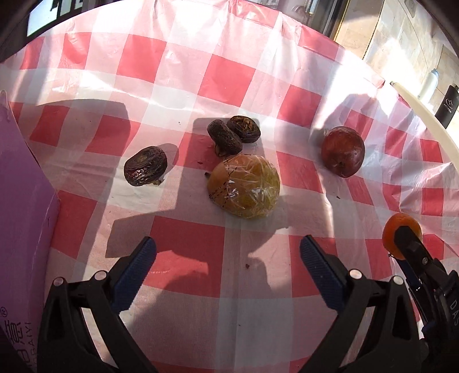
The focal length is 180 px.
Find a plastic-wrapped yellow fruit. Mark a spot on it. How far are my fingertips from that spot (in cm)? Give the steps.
Where the fingertips would meet: at (228, 235), depth ≈ 13.1 cm
Plastic-wrapped yellow fruit: at (244, 186), depth ≈ 13.3 cm
Forward = object depth - fingertip depth = 13.3 - 13.1 = 0.2 cm
Right of the fingertips ≈ 1.2 cm
Down from the fingertips ≈ -3.7 cm
Straight-line distance = √(forward² + right² + down²) = √(0.2² + 1.2² + (-3.7)²) = 3.9 cm
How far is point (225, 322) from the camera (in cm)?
9.3
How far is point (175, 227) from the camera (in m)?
0.128
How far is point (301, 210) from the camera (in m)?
0.163
